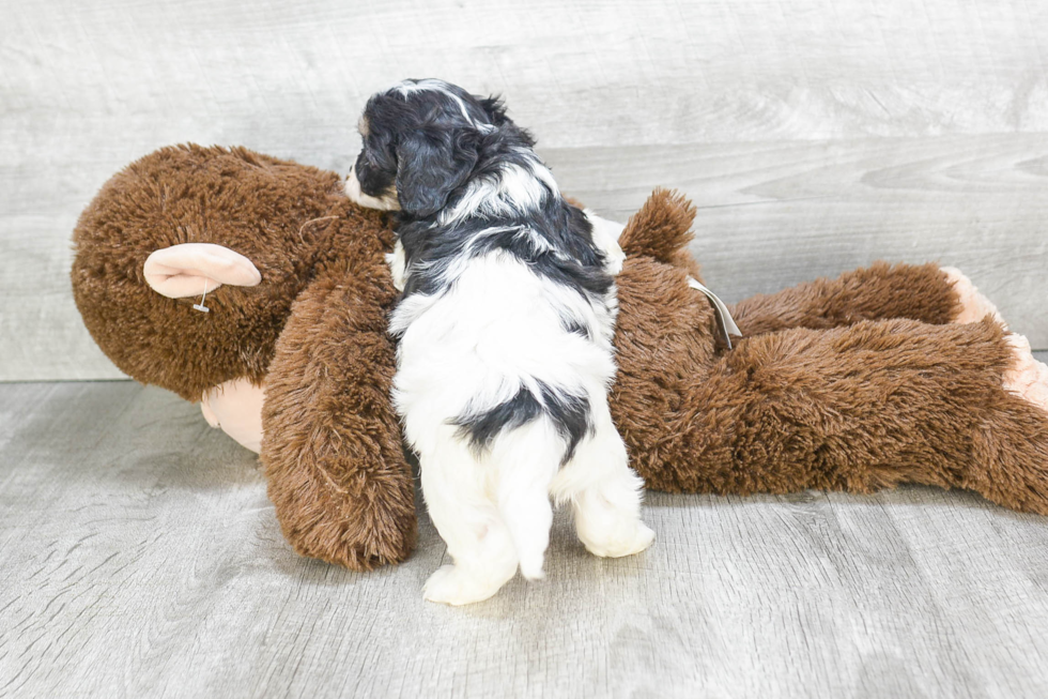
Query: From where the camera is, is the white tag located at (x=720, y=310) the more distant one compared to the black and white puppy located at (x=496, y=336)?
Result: yes
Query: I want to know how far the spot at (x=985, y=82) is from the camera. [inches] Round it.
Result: It's about 28in away.
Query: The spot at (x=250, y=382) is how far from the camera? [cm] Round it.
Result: Estimated at 62cm.
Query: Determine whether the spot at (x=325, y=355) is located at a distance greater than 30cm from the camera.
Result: yes
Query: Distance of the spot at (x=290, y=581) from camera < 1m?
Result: yes
